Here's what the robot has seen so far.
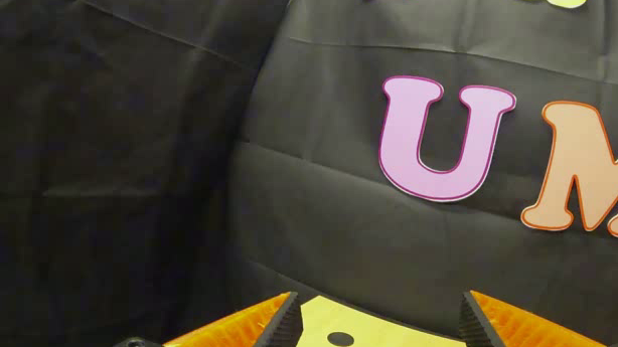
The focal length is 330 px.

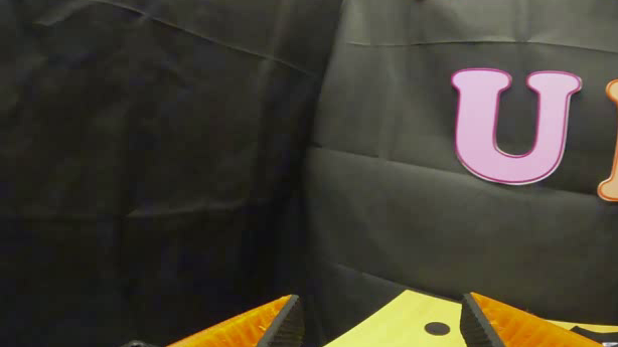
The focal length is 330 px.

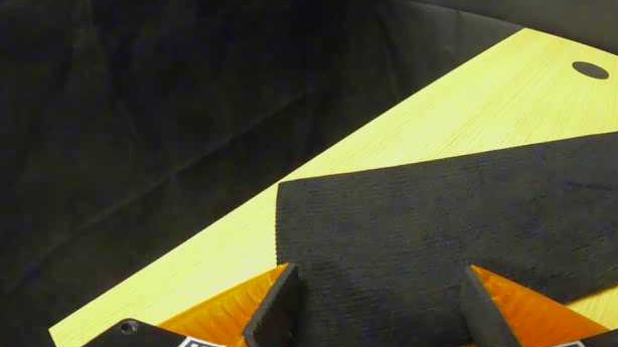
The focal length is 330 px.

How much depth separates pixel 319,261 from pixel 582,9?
14.4 centimetres

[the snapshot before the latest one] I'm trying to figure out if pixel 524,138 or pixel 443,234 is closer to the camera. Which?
pixel 524,138

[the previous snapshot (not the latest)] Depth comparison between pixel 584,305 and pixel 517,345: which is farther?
pixel 584,305

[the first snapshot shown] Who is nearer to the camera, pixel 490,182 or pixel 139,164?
pixel 490,182

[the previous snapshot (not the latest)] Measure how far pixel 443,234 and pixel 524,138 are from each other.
30.6 centimetres

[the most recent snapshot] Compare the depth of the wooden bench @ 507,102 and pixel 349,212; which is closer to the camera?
pixel 349,212

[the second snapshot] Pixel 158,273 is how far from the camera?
52.8 centimetres

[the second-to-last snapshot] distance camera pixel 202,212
62.5 centimetres

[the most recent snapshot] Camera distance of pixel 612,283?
9.6 centimetres

